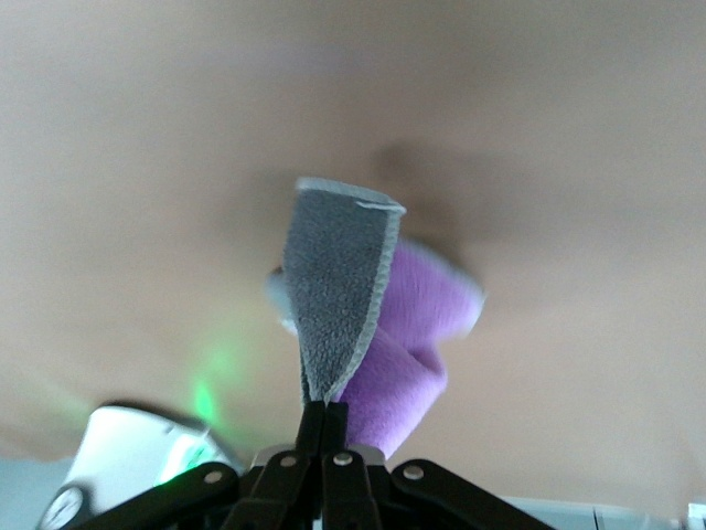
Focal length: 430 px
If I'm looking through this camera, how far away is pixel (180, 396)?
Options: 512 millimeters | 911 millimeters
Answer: 512 millimeters
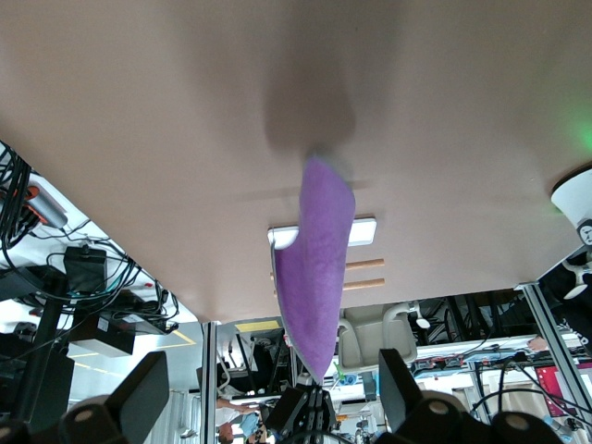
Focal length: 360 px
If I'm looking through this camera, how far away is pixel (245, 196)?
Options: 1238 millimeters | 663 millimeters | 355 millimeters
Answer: 663 millimeters
